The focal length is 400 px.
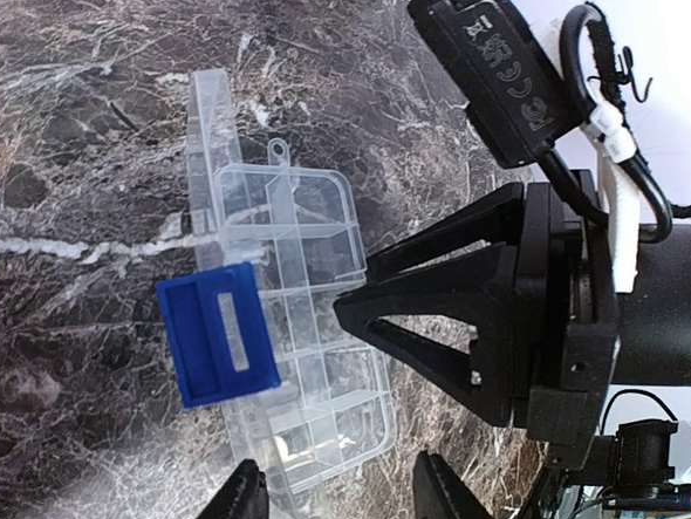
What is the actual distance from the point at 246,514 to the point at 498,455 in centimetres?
28.9

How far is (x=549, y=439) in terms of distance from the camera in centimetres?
9.9

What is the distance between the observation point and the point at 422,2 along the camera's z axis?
8.3 centimetres

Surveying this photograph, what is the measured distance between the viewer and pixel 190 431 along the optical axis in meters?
0.134

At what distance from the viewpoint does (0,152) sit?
0.326ft

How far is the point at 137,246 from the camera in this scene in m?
0.134

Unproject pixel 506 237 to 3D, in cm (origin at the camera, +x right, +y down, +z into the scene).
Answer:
(6.2, -0.9, 14.7)

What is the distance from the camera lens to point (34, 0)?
0.352 feet

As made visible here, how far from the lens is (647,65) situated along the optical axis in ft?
1.235

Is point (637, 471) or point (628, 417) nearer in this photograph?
point (637, 471)

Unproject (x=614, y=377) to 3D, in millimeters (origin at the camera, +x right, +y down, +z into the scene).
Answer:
(86, 37, 105)

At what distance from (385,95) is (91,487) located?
0.904 feet

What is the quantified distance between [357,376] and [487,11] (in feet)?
0.511

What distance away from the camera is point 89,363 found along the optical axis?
11.3 cm

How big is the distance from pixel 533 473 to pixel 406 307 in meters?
0.338

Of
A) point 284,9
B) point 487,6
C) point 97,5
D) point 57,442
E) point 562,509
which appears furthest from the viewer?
point 562,509

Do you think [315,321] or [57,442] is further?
[315,321]

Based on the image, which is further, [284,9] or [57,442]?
[284,9]

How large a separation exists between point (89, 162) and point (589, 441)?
0.188 m

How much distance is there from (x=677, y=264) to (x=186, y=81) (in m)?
0.200

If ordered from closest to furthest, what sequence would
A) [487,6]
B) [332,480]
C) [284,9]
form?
1. [487,6]
2. [332,480]
3. [284,9]

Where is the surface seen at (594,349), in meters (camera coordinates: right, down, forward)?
(0.057, 0.020, 0.078)

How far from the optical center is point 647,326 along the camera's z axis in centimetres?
9.4
